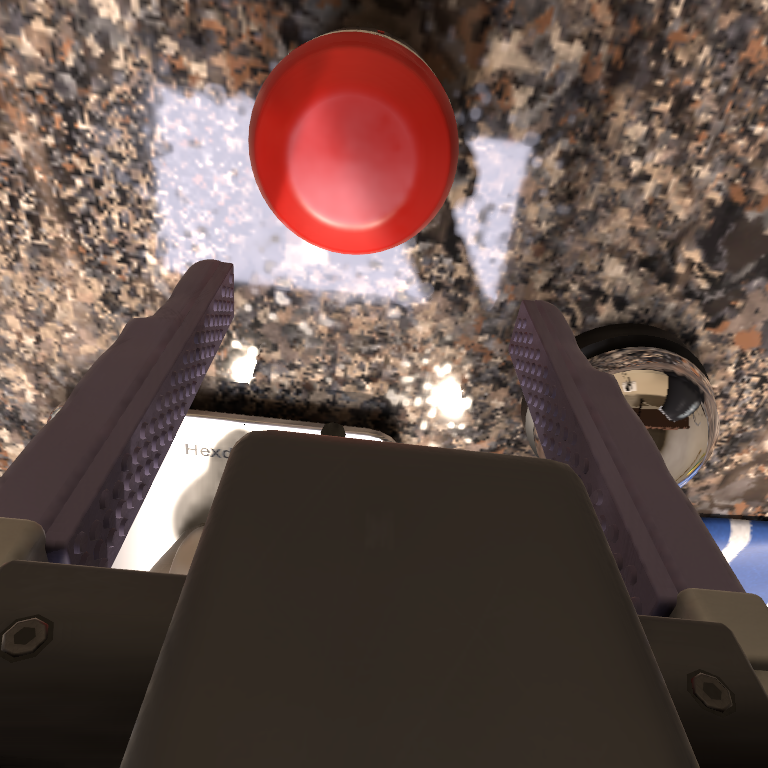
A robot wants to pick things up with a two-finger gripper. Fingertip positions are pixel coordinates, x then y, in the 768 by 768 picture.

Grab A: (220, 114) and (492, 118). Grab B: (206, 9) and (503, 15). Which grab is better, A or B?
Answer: A

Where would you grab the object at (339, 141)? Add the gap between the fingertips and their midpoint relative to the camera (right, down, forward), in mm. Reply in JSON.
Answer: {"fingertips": [[225, 101], [480, 170]], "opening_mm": 85, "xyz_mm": [-9, -80, 188]}

